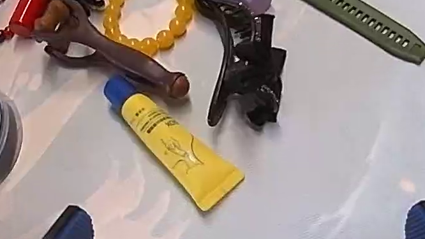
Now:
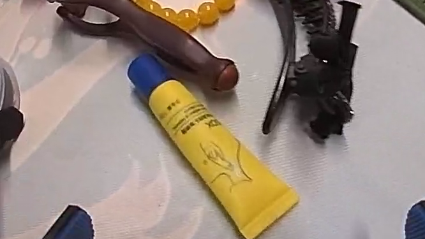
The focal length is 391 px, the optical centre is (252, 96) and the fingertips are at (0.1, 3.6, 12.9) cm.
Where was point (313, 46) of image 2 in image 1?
[236, 51]
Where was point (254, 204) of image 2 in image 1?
[208, 182]
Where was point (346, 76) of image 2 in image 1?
[271, 73]
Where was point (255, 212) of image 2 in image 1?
[209, 189]
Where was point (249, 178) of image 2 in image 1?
[201, 162]
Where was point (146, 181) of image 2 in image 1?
[125, 175]
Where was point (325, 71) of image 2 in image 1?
[248, 69]
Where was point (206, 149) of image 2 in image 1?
[166, 143]
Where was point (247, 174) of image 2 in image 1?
[200, 159]
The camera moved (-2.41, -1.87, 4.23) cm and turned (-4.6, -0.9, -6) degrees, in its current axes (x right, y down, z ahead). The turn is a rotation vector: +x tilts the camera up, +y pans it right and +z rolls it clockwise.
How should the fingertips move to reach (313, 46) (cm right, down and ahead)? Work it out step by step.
Same point in image 1: (236, 51)
Lens distortion: small
Without the rotation = (236, 51) rotated by (4.6, 0.9, 6) degrees = (248, 18)
Shift in x = 248 - 313 = -65 px
Pixels from centre = 248 - 252 = -4 px
Depth = (focal length · move right - pixels from centre · move ahead) / shift = (391 · (-2.41) - (-4) · 4.23) / (-65) = (-942.31 - (-16.92)) / (-65) = -925.39 / (-65) = 14.2 cm
Right of the camera = (x - centre x) · depth / focal length = (313 - 252) · 14.2 / 391 = 2.2 cm
Down from the camera = (y - centre y) · depth / focal length = (46 - 96) · 14.2 / 391 = -1.8 cm
Offset = (right, down, depth) - fingertips = (2.2, -1.8, 14.2) - (0.1, 3.6, 12.9) = (2.1, -5.4, 1.3) cm
Would the fingertips close on that exact spot? no
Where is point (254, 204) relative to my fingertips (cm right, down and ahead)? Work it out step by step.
Same point in image 1: (208, 182)
Lens distortion: small
Without the rotation = (208, 182) rotated by (4.6, 0.9, 6) degrees = (208, 145)
Shift in y = 145 - 204 = -59 px
Pixels from centre = 145 - 96 = 49 px
Depth = (focal length · move down - pixels from centre · move ahead) / shift = (391 · (-1.87) - 49 · 4.23) / (-59) = (-731.17 - 207.27) / (-59) = -938.44 / (-59) = 15.9 cm
Right of the camera = (x - centre x) · depth / focal length = (254 - 252) · 15.9 / 391 = 0.1 cm
Down from the camera = (y - centre y) · depth / focal length = (204 - 96) · 15.9 / 391 = 4.4 cm
Offset = (right, down, depth) - fingertips = (0.1, 4.4, 15.9) - (0.1, 3.6, 12.9) = (0.0, 0.8, 3.0) cm
Would the fingertips close on that exact spot? no
